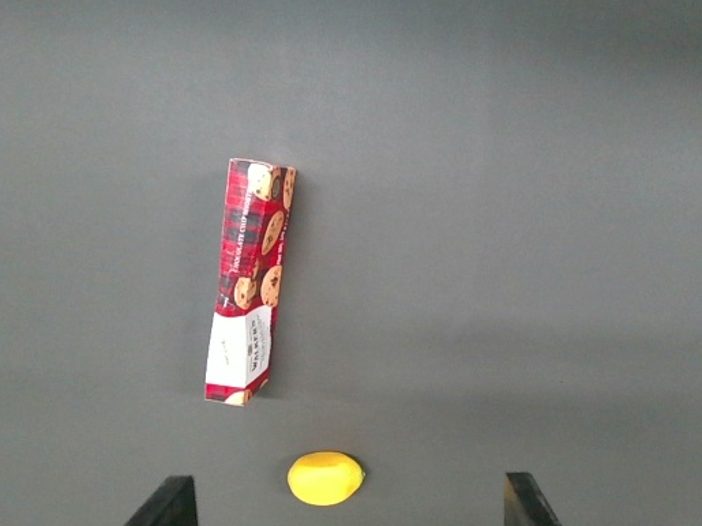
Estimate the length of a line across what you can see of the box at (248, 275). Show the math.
True size ≈ 22.5 cm
Edge pixels: (231, 404), (263, 162)
Apparent size = √((263 - 231)² + (404 - 162)²) = 244 px
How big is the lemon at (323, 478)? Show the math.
True size ≈ 8.1 cm
Edge pixels: (288, 478), (363, 478)
Apparent size = 363 - 288 = 75 px
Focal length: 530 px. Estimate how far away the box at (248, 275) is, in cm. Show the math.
Distance = focal length × true size / apparent size = 530 × 22.5 / 244 = 48.9 cm
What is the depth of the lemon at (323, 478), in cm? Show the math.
Distance = focal length × true size / apparent size = 530 × 8.1 / 75 = 57.2 cm
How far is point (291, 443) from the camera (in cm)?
59.9
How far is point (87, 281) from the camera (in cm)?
55.5
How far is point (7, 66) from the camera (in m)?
0.51
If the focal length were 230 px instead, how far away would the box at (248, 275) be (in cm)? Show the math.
Distance = focal length × true size / apparent size = 230 × 22.5 / 244 = 21.2 cm
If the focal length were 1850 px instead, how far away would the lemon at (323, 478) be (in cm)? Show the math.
Distance = focal length × true size / apparent size = 1850 × 8.1 / 75 = 199.8 cm
